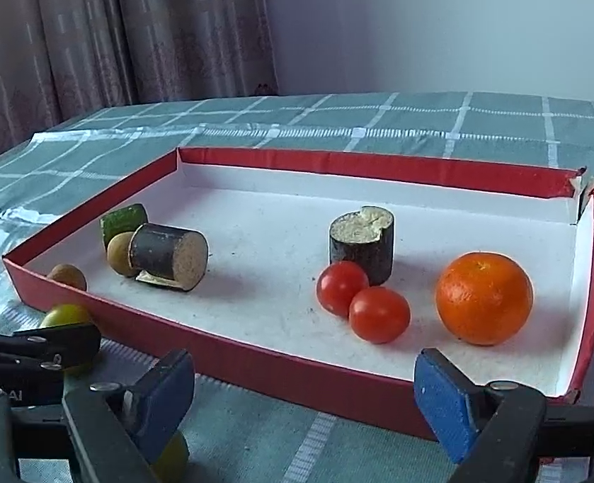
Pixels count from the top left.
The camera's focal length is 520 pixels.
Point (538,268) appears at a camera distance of 26.9 cm.
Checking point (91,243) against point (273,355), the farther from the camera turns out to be point (91,243).
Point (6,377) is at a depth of 16.6 cm.
